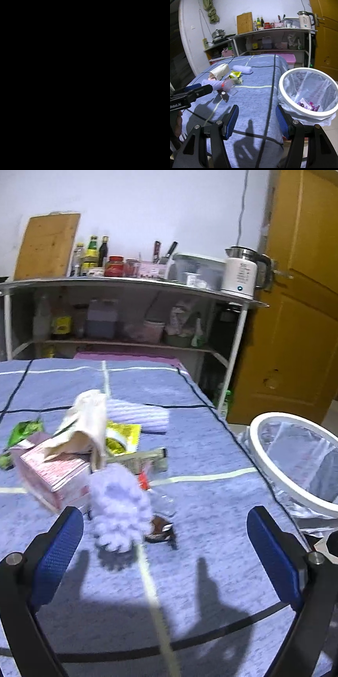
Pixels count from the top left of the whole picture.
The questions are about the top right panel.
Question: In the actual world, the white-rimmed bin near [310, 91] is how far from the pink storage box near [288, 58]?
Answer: The distance is about 719 millimetres.

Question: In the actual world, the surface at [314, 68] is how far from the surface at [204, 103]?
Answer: The distance is about 1276 millimetres.

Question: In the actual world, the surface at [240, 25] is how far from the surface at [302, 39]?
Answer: The distance is about 1103 millimetres.

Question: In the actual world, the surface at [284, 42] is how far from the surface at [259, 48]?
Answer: The distance is about 430 millimetres.

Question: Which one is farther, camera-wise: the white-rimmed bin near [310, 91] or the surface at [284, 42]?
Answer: The farther one is the surface at [284, 42].

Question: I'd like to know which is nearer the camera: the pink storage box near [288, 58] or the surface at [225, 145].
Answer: Looks like the surface at [225, 145].

